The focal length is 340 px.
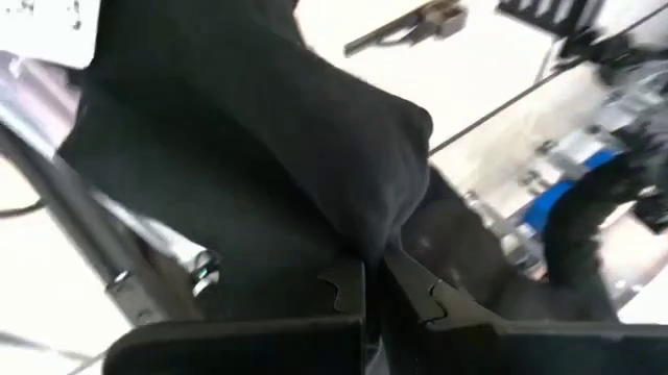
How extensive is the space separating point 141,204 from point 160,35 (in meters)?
0.078

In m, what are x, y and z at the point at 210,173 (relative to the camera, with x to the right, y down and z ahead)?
(-0.051, -0.007, 0.136)

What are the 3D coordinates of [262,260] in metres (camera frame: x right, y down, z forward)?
(-0.027, 0.025, 0.121)

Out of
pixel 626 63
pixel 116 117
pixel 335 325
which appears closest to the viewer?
pixel 335 325

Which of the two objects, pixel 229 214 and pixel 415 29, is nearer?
pixel 229 214

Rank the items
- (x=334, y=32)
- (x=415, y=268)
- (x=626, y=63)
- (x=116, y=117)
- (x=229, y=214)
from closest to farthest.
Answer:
(x=415, y=268) → (x=229, y=214) → (x=116, y=117) → (x=334, y=32) → (x=626, y=63)

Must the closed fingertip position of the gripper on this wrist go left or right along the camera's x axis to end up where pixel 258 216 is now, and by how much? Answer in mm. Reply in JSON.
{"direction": "left", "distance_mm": 39}

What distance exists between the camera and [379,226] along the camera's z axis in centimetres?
10.2

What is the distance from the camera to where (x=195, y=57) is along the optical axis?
0.148 m

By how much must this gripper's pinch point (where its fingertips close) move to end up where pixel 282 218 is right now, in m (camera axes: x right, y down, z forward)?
(-0.029, -0.009, 0.010)

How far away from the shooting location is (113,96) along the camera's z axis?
0.153 meters

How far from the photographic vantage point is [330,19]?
0.386 meters

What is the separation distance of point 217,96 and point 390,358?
11.8 centimetres

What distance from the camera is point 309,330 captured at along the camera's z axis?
0.035 m

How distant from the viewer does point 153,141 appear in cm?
14.5

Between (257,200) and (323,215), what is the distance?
3.0 centimetres

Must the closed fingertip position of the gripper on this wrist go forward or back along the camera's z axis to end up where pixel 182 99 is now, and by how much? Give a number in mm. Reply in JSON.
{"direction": "forward", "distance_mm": 37}

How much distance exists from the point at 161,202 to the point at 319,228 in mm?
72

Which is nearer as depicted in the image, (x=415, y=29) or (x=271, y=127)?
(x=271, y=127)

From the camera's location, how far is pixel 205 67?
145 mm

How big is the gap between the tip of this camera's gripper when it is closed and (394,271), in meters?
0.030

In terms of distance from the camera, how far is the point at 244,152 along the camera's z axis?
13.4cm

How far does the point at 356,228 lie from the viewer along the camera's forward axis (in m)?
0.103

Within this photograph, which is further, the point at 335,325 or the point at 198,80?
the point at 198,80

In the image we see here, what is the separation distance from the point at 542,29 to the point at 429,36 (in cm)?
51.0

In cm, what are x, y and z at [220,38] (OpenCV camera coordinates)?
(-5.1, -6.7, 14.7)

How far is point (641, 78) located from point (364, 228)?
2.924 feet
